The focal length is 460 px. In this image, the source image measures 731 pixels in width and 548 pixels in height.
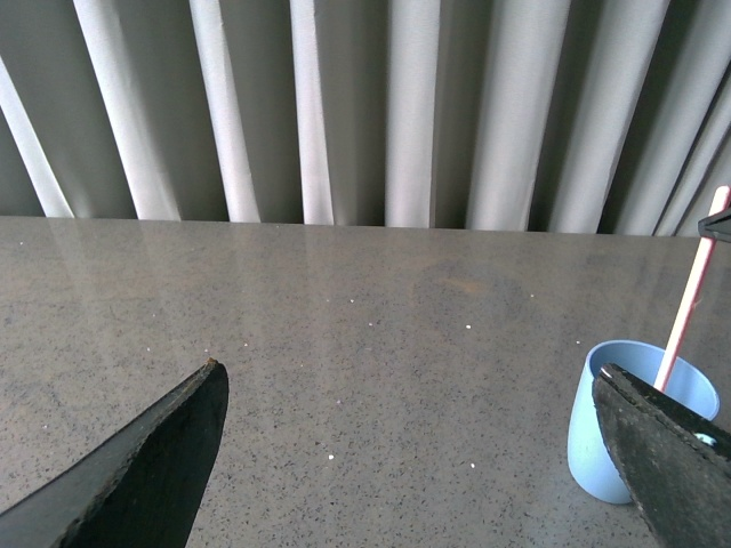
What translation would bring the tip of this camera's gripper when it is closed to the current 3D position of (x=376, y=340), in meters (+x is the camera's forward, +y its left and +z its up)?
(0.386, -0.003, -0.043)

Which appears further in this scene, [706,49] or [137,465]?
[706,49]

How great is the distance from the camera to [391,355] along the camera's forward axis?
18.38 inches

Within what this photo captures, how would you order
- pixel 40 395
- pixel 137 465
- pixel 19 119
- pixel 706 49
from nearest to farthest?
pixel 137 465 → pixel 40 395 → pixel 706 49 → pixel 19 119

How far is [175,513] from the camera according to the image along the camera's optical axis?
0.260 ft

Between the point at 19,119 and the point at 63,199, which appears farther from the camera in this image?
the point at 63,199

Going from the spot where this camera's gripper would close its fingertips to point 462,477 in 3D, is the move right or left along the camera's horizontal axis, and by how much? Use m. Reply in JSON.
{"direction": "right", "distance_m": 0.066}

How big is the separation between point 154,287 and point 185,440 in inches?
21.44

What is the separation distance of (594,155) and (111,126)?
2.317ft

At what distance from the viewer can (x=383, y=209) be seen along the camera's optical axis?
749mm

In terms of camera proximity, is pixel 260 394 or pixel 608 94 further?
pixel 608 94

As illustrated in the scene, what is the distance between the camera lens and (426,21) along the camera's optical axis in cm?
55.2

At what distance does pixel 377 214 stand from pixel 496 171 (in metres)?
0.197

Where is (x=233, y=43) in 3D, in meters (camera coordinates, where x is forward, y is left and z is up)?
(0.570, 0.166, 0.298)

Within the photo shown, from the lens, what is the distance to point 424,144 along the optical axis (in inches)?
25.28

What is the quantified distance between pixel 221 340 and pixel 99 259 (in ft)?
0.907

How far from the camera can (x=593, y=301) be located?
0.552 metres

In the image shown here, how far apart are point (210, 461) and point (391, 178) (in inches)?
24.87

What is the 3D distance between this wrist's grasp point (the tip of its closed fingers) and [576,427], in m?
0.287

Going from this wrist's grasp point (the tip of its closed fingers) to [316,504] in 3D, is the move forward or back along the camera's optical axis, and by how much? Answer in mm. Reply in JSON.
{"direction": "forward", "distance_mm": 231}

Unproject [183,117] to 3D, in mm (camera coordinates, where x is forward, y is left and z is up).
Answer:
(663, 266, 239)

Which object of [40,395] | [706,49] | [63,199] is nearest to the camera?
[40,395]

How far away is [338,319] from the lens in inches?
20.43

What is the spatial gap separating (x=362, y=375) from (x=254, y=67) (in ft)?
1.409

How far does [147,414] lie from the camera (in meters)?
0.080

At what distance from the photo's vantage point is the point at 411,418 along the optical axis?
1.311 feet

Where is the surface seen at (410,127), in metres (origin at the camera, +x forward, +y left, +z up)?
(0.632, -0.063, 0.213)
